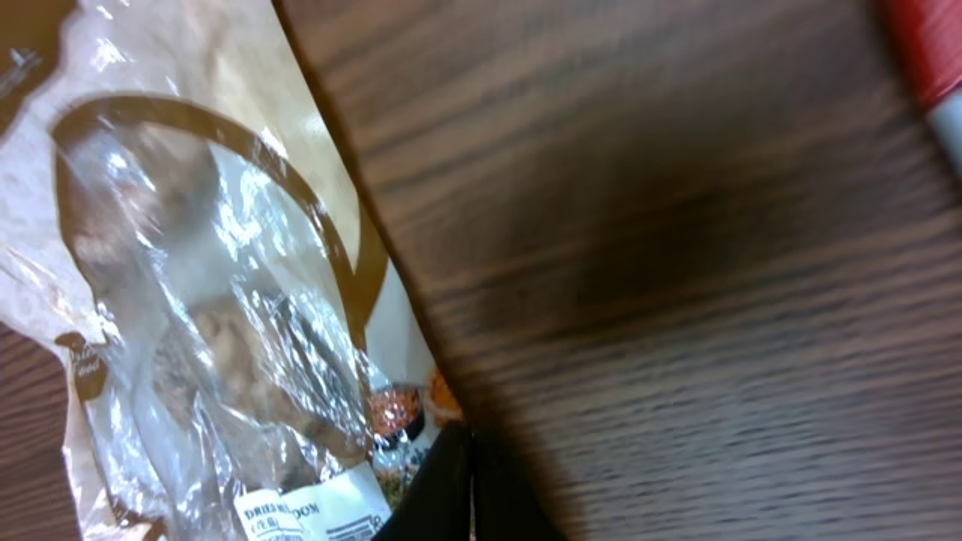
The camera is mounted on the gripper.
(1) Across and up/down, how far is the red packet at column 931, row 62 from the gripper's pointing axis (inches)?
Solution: right 2.9 in; up 2.7 in
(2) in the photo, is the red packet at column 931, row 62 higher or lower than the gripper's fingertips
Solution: higher
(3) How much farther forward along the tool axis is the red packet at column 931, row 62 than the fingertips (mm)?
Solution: 14 mm
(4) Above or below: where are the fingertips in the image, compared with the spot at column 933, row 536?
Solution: above
